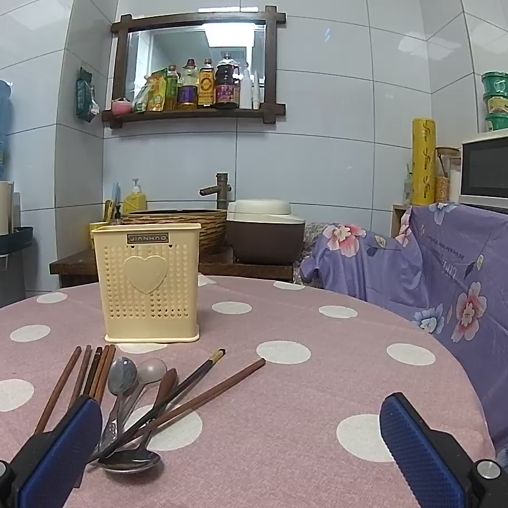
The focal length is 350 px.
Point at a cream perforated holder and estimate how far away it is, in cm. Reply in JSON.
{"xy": [150, 281], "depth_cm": 43.6}
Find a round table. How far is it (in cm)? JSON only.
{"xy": [353, 498], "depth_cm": 20.4}
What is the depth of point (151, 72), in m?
1.257
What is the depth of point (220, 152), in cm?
135.0
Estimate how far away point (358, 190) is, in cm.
137.2
